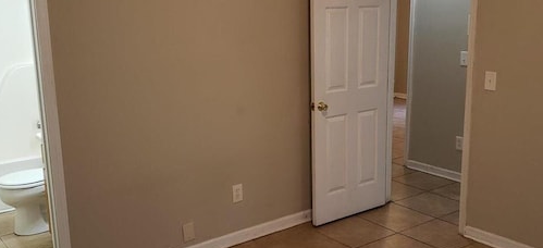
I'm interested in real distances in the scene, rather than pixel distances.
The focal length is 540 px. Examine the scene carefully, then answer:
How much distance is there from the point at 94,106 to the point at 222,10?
0.91 meters

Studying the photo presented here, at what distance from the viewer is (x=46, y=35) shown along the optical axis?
2.63 m

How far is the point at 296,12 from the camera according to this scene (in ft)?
11.5

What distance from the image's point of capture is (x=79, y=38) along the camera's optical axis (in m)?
2.73

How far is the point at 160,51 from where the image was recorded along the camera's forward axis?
2.98m

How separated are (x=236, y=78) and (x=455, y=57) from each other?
2.08 metres

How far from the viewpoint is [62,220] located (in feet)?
9.32

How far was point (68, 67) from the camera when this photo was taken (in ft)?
8.94

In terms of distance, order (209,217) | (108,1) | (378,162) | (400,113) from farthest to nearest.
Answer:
(400,113)
(378,162)
(209,217)
(108,1)

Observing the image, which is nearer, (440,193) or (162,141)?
(162,141)

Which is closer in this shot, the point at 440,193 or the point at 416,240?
the point at 416,240

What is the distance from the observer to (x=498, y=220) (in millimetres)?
3335

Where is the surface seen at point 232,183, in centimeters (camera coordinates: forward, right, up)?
(343, -24, -37)

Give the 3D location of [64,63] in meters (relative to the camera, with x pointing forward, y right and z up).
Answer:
(2.71, -1.02, 0.30)

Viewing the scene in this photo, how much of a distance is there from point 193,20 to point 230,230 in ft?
4.38

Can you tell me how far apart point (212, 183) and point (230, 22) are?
98 centimetres

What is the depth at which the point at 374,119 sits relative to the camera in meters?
3.88

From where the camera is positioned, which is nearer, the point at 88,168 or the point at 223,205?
the point at 88,168

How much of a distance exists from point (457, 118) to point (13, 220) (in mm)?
3588

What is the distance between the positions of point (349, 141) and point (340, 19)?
2.81 ft

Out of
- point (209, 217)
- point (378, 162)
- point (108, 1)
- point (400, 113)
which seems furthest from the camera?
point (400, 113)

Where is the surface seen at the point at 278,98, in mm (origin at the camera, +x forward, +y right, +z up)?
(3540, 43, 167)

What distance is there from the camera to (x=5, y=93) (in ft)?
15.3
